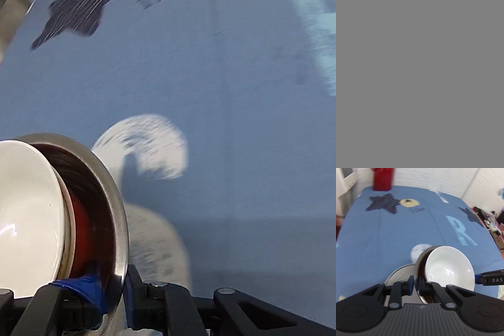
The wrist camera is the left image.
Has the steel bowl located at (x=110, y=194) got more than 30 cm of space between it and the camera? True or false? False
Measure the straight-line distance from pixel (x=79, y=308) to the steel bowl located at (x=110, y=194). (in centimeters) Roughly 6.0 cm
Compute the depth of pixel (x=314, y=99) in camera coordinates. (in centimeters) Roughly 23.2 cm
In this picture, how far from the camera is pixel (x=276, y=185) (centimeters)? Roughly 21.7 cm
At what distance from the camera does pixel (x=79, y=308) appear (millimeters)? Roughly 83 mm
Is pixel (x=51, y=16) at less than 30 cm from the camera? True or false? False
